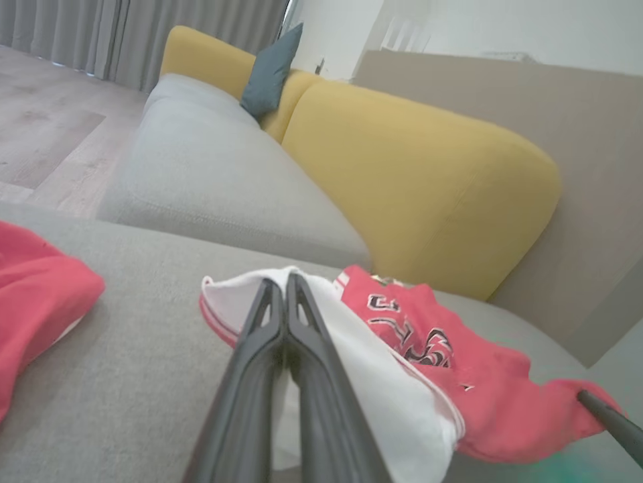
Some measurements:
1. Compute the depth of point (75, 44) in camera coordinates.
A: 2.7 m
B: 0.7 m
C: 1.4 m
A: 2.7 m
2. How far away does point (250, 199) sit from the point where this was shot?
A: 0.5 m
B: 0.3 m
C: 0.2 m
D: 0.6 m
D: 0.6 m
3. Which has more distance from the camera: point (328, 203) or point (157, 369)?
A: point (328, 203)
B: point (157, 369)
A: point (328, 203)
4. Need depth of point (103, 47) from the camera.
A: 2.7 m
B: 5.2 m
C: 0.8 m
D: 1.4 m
A: 2.7 m
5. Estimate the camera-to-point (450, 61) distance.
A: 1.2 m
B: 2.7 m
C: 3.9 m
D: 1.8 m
A: 1.2 m
